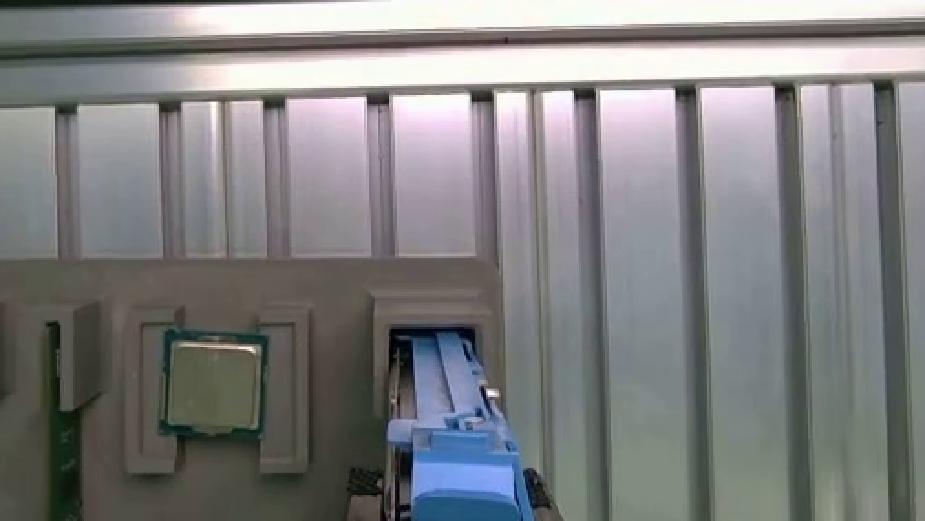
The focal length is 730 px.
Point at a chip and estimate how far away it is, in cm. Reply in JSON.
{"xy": [214, 384], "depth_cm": 25.3}
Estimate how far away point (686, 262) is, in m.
0.279
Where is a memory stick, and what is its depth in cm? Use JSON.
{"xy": [61, 468], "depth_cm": 25.0}
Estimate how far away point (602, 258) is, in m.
0.278
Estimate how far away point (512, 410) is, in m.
0.275
